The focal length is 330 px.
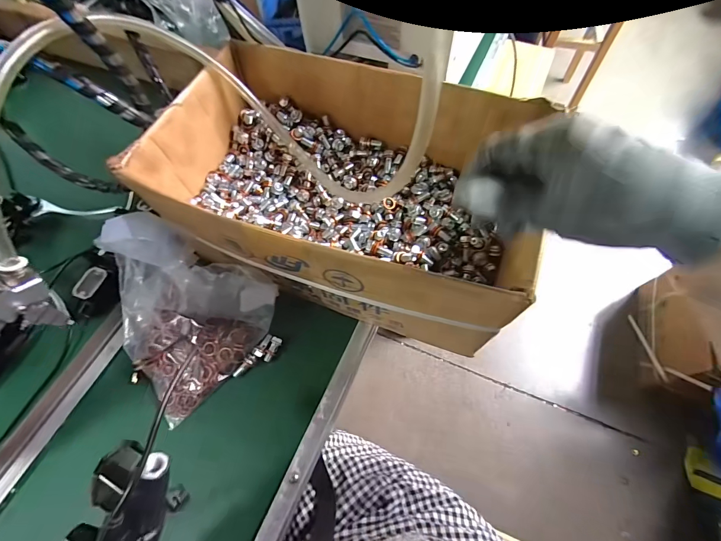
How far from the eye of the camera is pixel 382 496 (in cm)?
40.9

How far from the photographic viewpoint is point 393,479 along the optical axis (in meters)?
0.430

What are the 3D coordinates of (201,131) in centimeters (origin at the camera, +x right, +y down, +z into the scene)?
(-18.8, -16.5, 39.5)

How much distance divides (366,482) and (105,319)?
386mm

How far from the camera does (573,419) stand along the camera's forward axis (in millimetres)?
982

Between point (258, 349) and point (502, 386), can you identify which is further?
point (502, 386)

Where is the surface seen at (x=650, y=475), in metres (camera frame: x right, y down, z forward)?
(0.769, 0.542, 0.887)

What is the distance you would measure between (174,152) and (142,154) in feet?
0.131

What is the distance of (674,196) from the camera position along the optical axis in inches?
6.00

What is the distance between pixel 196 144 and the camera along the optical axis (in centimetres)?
39.3

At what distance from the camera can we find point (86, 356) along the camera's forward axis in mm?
393

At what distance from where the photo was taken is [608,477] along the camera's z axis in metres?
0.900

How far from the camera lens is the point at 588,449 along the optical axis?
93.8cm

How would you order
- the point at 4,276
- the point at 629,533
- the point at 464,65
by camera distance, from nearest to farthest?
the point at 4,276 → the point at 464,65 → the point at 629,533

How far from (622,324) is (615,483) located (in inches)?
18.51

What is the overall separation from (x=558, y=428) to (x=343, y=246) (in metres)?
0.968

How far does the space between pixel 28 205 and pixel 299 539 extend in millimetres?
581

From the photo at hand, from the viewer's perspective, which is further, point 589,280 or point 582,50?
point 582,50

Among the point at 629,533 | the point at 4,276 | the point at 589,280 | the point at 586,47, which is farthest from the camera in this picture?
the point at 586,47

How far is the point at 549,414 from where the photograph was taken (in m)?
0.997

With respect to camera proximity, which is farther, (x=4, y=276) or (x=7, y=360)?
(x=7, y=360)

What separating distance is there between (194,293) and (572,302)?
1324mm

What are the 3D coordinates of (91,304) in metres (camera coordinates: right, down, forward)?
(-0.326, 0.041, 0.406)
